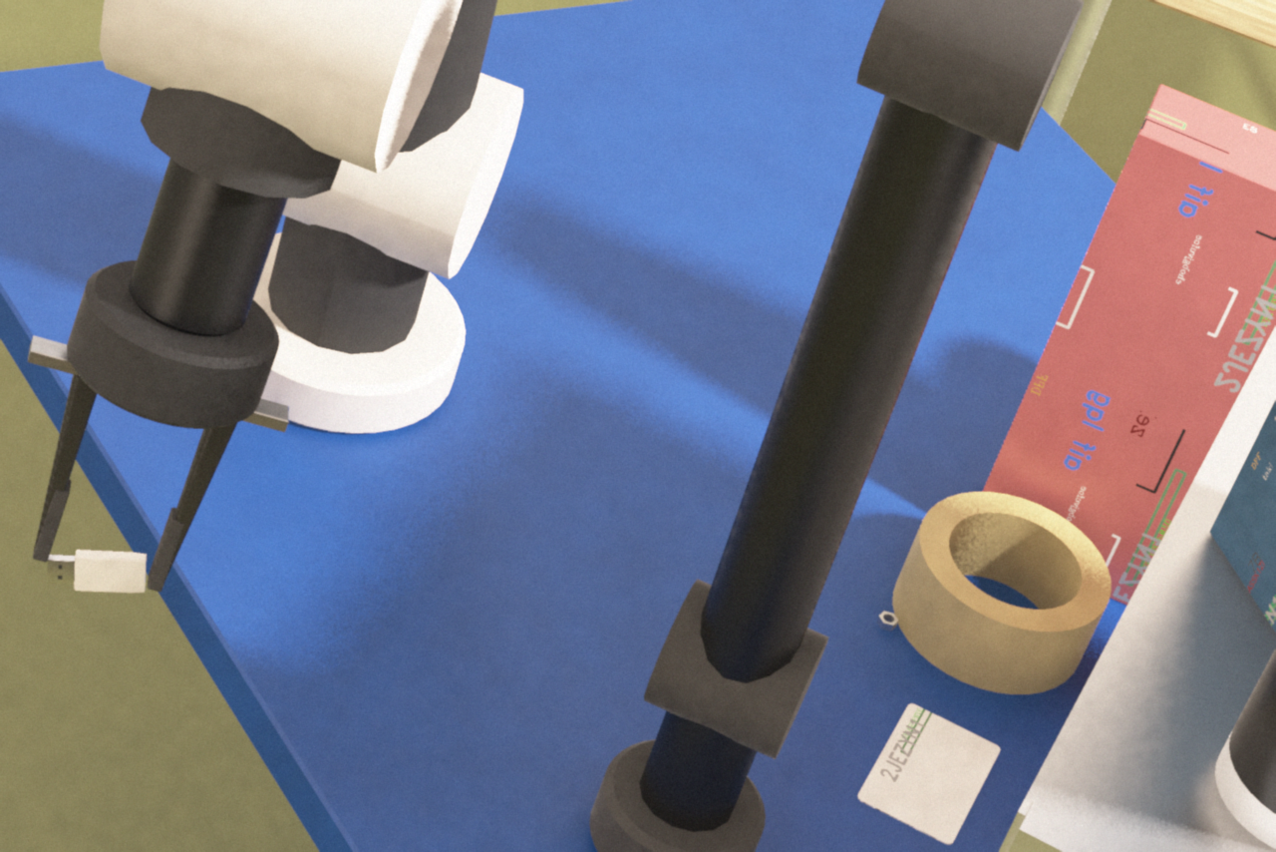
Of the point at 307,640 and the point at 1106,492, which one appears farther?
the point at 1106,492

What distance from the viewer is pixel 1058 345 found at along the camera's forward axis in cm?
182.3

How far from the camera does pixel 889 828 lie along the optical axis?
1.72 metres

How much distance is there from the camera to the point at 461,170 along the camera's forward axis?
1.74 meters

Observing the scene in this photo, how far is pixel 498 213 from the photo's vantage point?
79.93 inches

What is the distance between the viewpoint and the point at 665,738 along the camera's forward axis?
63.35 inches

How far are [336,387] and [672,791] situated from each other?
331mm

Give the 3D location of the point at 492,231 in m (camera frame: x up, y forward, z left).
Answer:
(0.116, 2.015, 0.087)

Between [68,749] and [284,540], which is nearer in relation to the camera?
[284,540]

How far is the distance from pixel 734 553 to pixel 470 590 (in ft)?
0.94

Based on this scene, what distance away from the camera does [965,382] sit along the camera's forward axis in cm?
202.4

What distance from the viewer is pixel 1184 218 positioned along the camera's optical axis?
5.759 ft

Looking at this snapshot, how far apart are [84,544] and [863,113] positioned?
75.4 centimetres

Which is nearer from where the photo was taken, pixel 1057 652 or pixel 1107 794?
pixel 1107 794

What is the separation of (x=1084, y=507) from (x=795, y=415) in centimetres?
47.8

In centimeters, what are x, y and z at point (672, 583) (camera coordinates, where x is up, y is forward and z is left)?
(-8.5, 181.6, -1.9)

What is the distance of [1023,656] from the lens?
1801mm
